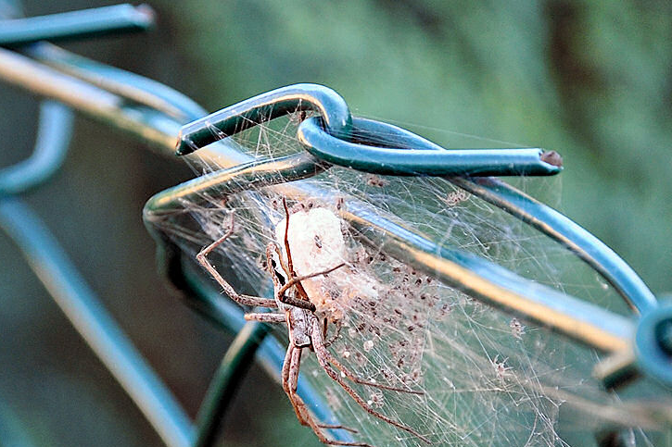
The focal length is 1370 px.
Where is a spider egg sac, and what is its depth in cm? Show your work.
Location: (322, 256)
Opposite edges: (297, 212), (348, 305)
Size in pixels = √((348 - 297)² + (305 - 212)²) = 106 px
True size ≈ 1.1 cm
Depth = focal length × true size / size in pixels = 1370 × 1.1 / 106 = 14.2 cm
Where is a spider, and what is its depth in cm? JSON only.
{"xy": [303, 324], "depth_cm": 15.7}
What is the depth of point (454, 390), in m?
0.141
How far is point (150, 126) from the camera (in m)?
0.151
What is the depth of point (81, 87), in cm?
16.6
